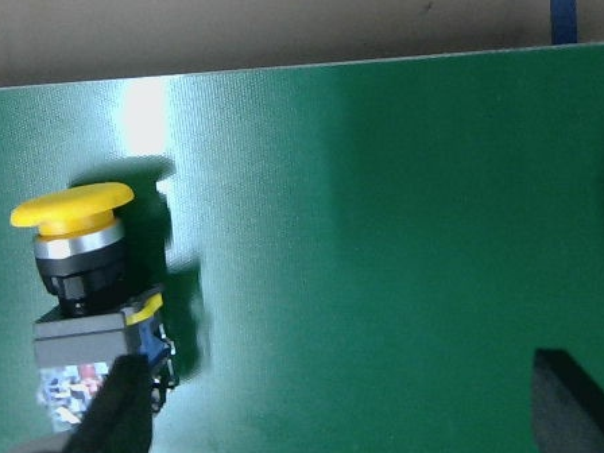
From where the fingers are now, what move reaches the yellow button @ (78, 283)? Give all three directions. (in centimeters) No need to be exact. Return JSON. Use signs: + is right and up and forward. -> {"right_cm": -8, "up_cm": 0, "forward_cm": 5}
